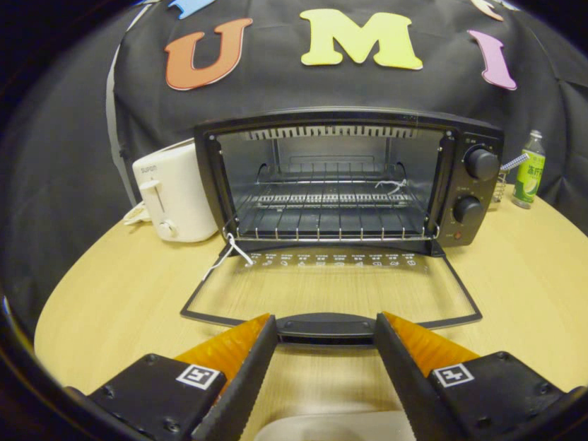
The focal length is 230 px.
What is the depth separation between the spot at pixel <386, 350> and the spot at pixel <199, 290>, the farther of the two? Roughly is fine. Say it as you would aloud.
Fifteen centimetres
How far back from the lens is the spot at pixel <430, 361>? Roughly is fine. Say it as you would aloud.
Seven centimetres
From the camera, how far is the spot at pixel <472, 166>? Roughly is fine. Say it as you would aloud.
Seventeen centimetres
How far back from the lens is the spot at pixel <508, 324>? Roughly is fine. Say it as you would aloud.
Thirteen centimetres
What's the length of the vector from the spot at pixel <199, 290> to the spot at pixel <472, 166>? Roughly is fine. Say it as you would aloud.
Thirty-three centimetres
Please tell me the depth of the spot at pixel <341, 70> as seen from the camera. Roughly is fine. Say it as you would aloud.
Forty-nine centimetres
